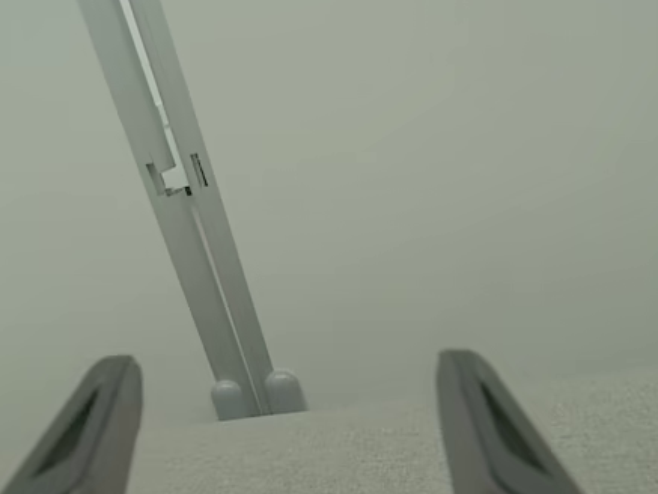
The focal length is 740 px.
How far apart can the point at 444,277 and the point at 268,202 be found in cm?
19.7

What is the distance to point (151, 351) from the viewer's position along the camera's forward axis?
853 mm

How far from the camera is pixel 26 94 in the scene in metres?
0.77

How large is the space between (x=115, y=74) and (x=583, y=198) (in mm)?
475

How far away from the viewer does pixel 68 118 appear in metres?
0.78

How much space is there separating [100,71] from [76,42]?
36mm

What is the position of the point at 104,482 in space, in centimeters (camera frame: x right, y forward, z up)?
(-2.7, 8.7, -2.9)

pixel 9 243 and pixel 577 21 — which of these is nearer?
pixel 577 21

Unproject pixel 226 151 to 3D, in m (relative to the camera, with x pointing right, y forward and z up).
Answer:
(-0.106, 0.766, 0.097)

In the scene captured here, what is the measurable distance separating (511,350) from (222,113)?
15.17 inches

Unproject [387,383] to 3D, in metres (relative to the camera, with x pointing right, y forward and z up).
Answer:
(0.064, 0.824, -0.152)

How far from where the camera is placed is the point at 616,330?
77.3cm

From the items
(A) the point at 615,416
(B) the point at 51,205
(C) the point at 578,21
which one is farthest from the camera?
(B) the point at 51,205

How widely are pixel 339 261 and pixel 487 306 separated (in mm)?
159

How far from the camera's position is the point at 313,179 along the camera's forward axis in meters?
0.76

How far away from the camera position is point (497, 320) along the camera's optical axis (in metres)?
0.79

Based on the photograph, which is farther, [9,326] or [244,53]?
[9,326]

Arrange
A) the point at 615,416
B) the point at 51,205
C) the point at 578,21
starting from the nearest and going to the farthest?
the point at 615,416 < the point at 578,21 < the point at 51,205

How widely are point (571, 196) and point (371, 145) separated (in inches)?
7.69

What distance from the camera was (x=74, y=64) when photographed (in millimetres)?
756

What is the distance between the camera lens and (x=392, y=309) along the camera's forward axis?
2.619 ft

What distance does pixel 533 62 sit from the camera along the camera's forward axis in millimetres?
700
